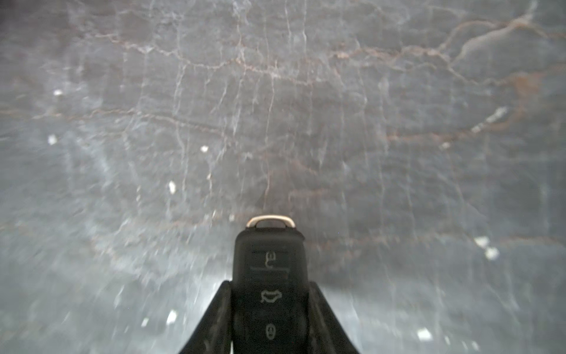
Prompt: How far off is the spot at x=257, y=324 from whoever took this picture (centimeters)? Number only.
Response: 7.4

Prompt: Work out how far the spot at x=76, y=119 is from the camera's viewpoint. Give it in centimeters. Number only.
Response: 10.7

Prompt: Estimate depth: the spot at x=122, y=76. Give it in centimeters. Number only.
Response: 10.4

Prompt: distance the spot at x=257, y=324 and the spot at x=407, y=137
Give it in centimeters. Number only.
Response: 10.3

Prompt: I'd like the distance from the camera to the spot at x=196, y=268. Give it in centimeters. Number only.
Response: 10.9

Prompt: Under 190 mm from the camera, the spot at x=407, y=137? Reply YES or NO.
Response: YES

